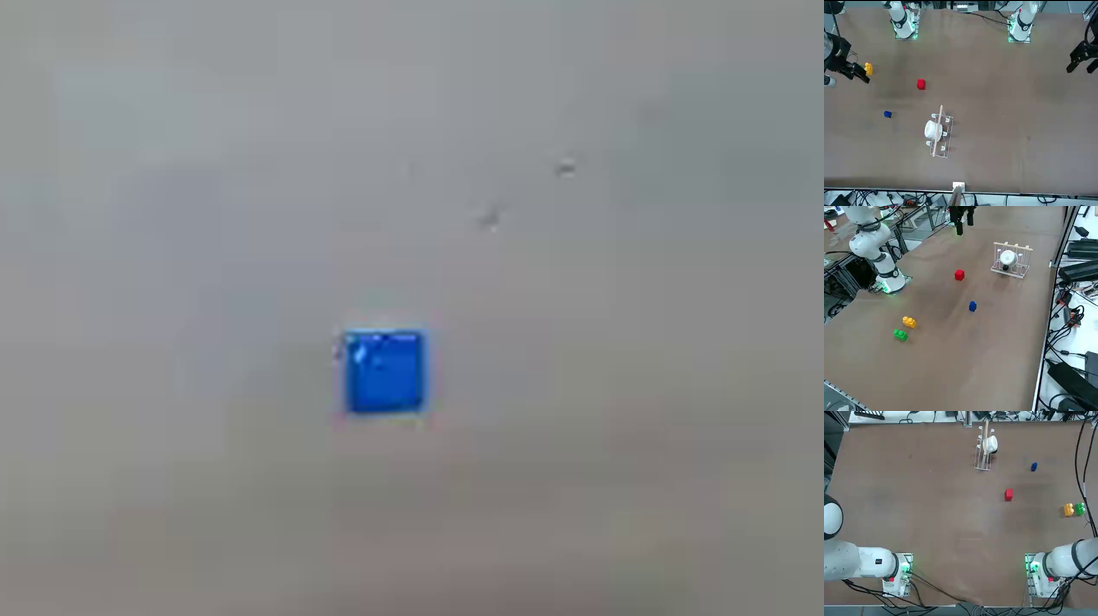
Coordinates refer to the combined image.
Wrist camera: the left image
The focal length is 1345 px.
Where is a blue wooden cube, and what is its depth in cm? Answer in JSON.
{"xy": [386, 372], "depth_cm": 54.0}
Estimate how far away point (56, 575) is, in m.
0.584
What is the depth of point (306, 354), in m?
0.568
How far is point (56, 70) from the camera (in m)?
0.554
